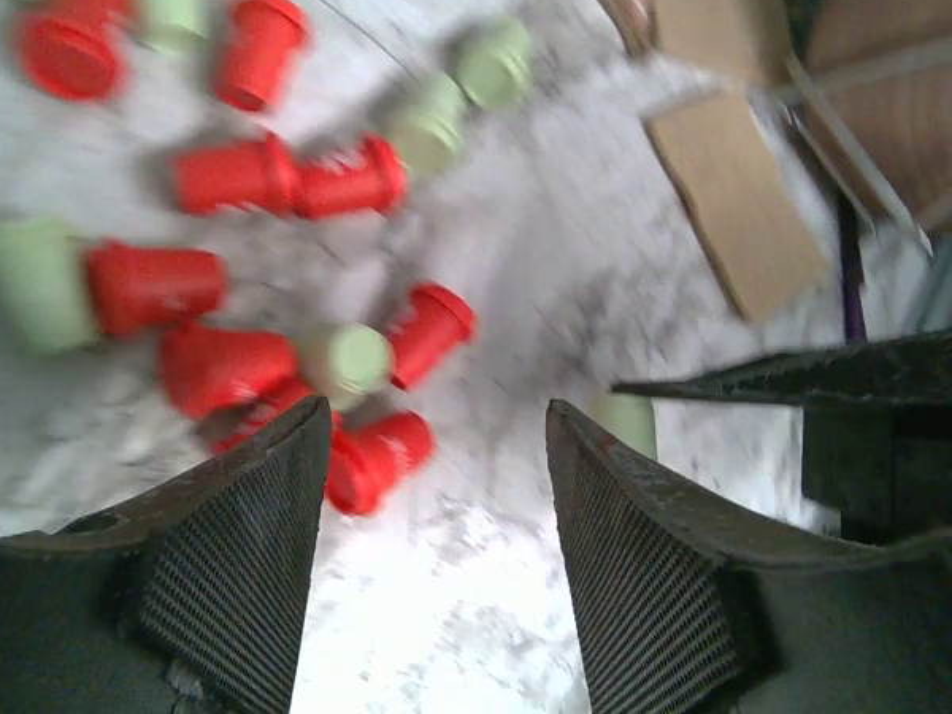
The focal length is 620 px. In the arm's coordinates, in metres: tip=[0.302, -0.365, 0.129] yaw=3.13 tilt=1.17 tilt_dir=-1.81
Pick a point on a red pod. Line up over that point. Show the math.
Red pod: at (69, 46)
Going straight down, the gripper lands at: (290, 442)
Offset right in the image ≈ -0.095 m
Offset up in the image ≈ 0.134 m
Image right, in the arm's axes = (cos(yaw), sin(yaw)) = (cos(3.13), sin(3.13)) = (-1.000, 0.012)
Image up, in the arm's axes = (-sin(yaw), cos(yaw)) = (-0.012, -1.000)
Move = offset right × image right + offset up × image up = -0.095 × (-1.000, 0.012) + 0.134 × (-0.012, -1.000) = (0.093, -0.135) m
Target = tip + move = (0.302, -0.365) + (0.093, -0.135) = (0.395, -0.500) m
Length of the move = √(0.093² + (-0.135)²) = 0.164 m
Lined up before moving (within 0.02 m)? 0.164 ≥ 0.02, so no
